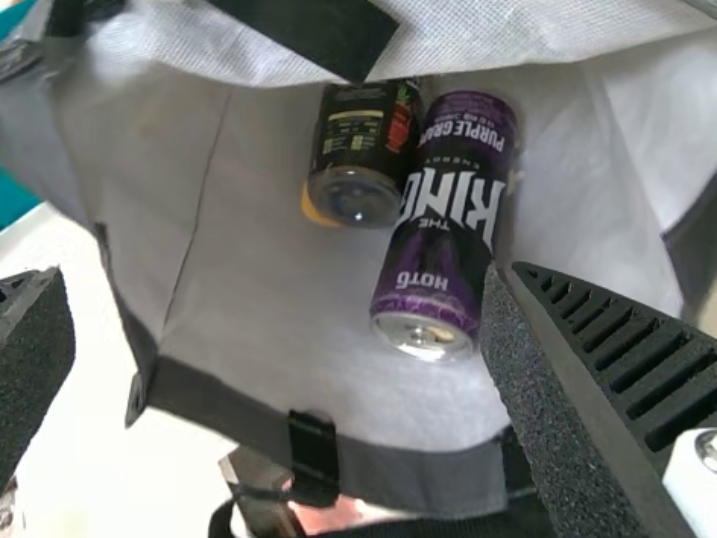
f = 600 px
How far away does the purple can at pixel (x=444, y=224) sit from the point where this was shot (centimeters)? 30.4 centimeters
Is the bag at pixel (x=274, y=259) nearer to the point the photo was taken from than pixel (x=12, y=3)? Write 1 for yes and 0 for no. 1
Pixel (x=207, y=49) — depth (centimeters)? 18.7 centimeters
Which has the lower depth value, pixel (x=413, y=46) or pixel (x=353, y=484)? pixel (x=413, y=46)
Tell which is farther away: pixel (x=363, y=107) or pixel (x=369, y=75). pixel (x=363, y=107)
